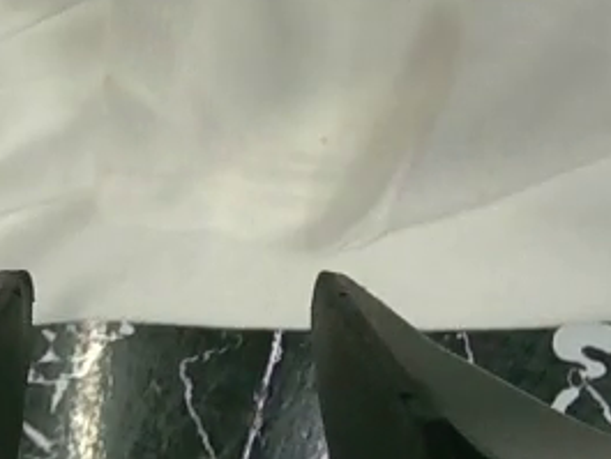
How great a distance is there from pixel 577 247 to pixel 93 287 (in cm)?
12.2

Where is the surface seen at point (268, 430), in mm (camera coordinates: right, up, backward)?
(-12, -60, -275)

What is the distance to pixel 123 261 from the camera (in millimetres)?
233

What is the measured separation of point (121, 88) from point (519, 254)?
101 millimetres

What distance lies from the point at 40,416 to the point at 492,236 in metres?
0.16

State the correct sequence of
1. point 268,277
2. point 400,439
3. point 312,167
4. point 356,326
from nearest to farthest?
point 400,439, point 356,326, point 312,167, point 268,277

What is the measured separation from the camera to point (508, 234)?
21.6 centimetres

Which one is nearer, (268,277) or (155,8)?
(155,8)

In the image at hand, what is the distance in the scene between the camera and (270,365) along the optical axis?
0.855 feet

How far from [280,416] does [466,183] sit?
0.12 metres

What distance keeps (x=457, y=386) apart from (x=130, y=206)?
0.12 m

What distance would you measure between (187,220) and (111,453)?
11.6 cm

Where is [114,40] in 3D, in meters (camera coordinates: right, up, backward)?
(-0.038, 0.037, -0.174)

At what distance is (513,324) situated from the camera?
22.5cm

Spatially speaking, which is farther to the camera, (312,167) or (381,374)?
(312,167)

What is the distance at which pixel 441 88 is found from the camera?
0.18 metres

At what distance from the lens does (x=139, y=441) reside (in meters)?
0.29

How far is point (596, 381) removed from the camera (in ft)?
0.80

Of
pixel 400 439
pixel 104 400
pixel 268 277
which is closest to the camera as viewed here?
pixel 400 439

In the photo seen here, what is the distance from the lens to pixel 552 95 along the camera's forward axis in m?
0.17

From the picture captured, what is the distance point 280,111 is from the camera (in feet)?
0.60

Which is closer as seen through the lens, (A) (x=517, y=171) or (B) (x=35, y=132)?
(A) (x=517, y=171)

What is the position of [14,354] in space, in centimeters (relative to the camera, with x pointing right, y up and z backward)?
(-4.1, -1.8, -12.4)
